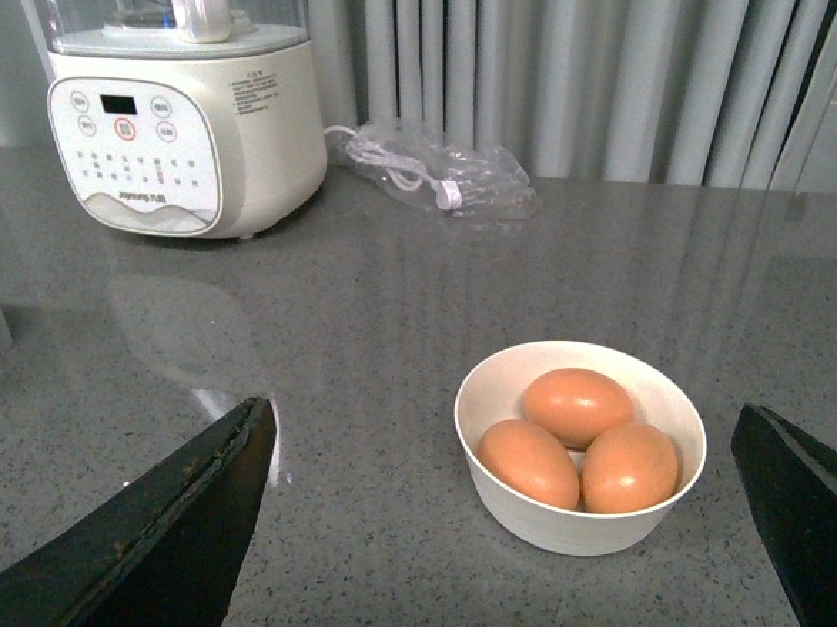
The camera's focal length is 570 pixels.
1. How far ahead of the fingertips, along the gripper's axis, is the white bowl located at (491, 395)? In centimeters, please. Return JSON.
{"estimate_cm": 16.0}
